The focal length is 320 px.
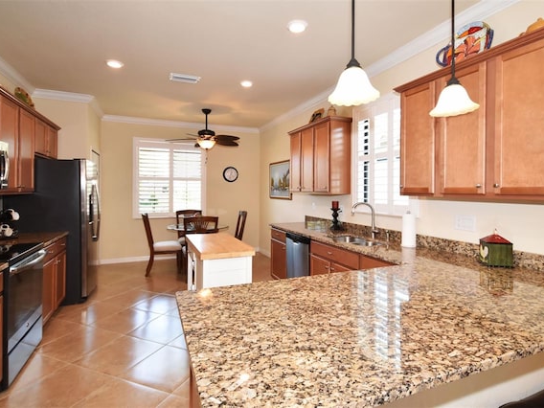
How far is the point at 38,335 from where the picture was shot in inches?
114

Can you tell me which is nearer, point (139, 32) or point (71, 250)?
point (139, 32)

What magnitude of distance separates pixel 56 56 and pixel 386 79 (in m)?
3.45

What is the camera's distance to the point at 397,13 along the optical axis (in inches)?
99.8

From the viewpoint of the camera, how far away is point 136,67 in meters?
3.68

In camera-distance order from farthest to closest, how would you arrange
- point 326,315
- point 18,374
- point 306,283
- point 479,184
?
1. point 18,374
2. point 479,184
3. point 306,283
4. point 326,315

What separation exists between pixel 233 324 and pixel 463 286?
1.21m

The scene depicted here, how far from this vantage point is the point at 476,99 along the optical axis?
204 centimetres

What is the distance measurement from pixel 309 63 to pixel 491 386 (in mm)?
3214

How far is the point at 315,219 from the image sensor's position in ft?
15.7

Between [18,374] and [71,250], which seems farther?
[71,250]

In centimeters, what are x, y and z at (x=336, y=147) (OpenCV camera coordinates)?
(79, -68, 394)

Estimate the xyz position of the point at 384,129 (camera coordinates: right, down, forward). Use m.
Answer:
(1.19, -0.79, 3.40)

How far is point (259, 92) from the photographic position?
14.8 feet

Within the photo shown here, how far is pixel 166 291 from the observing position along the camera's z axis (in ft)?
14.7

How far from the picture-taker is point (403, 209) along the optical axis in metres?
3.16

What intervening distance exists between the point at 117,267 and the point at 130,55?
3.81 m

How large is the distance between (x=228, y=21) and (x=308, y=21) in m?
0.67

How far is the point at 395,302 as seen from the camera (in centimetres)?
136

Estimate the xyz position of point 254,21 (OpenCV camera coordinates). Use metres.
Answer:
(-0.14, -1.51, 2.70)

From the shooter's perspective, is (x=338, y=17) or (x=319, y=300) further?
(x=338, y=17)

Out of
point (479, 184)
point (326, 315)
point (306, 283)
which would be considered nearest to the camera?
point (326, 315)

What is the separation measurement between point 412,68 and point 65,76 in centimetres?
393
